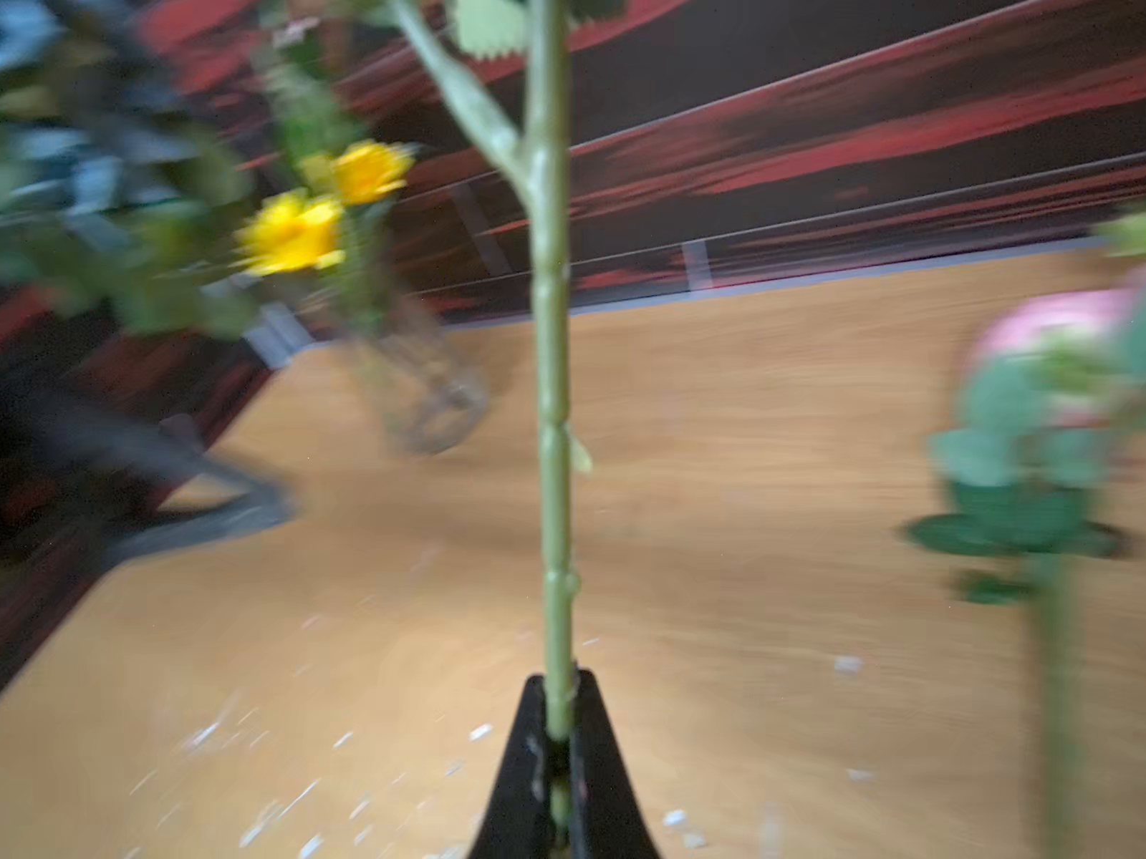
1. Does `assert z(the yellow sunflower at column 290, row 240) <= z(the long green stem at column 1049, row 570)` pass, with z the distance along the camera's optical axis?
no
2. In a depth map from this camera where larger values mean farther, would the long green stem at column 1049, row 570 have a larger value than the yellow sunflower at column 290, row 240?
no
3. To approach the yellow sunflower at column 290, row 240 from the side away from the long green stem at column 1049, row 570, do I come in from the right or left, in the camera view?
left
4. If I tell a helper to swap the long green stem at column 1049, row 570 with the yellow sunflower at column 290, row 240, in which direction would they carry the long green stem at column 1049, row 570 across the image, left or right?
left
